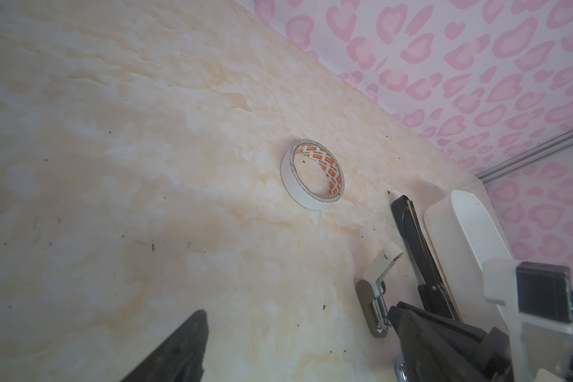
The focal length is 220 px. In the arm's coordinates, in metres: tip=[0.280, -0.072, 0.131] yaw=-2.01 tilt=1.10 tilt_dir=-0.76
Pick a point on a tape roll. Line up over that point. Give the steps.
Tape roll: pixel (308, 148)
Where the gripper would land: (218, 332)
Offset right in the picture ≈ 0.082 m
Offset up in the picture ≈ 0.214 m
Picture right, in the arm's axes = (cos(yaw), sin(yaw)) = (cos(-2.01), sin(-2.01)) = (-0.425, -0.905)
Picture up, in the arm's axes = (-sin(yaw), cos(yaw)) = (0.905, -0.425)
Move = offset right × picture right + offset up × picture up = 0.082 × (-0.425, -0.905) + 0.214 × (0.905, -0.425) = (0.159, -0.165) m
Target = tip + move = (0.280, -0.072) + (0.159, -0.165) = (0.439, -0.237) m
Length of the move = √(0.159² + (-0.165)²) = 0.229 m
Lined up already (within 0.02 m)? 0.229 ≥ 0.02, so no
